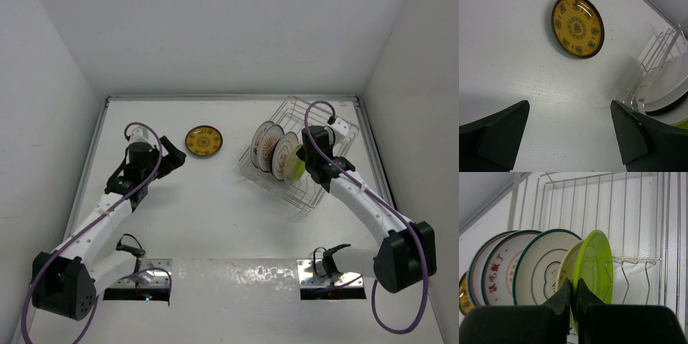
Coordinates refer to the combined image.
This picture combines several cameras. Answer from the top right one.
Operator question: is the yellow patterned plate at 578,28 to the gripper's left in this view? no
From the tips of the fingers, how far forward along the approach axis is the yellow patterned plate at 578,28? 9.4 in along the approach axis.
